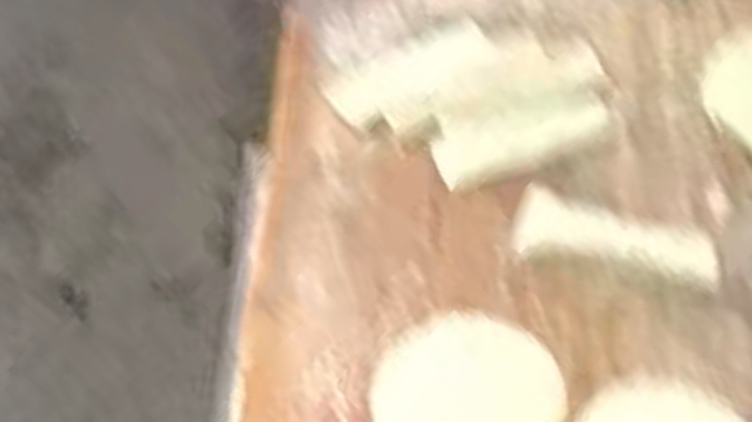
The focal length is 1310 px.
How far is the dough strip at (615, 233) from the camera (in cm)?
61.1
